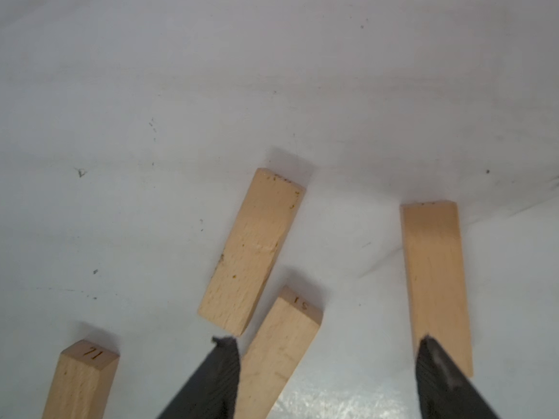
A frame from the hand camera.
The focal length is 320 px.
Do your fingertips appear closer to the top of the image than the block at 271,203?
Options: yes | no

no

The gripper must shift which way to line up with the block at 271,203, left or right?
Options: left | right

left

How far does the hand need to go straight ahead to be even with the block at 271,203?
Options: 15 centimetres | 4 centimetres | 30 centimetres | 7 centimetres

7 centimetres

